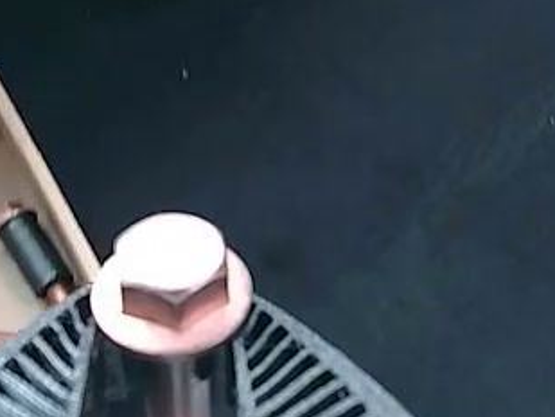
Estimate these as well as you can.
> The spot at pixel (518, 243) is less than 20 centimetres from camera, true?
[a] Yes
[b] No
b
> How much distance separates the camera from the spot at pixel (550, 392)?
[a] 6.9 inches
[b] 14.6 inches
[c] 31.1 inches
b
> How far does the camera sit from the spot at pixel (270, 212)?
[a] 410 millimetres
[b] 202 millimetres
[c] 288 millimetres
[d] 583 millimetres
a
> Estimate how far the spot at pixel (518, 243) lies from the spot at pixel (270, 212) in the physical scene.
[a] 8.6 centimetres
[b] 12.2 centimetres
b
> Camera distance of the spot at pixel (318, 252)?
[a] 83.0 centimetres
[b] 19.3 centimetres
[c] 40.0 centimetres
c
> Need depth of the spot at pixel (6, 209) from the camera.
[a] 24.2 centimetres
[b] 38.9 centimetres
b
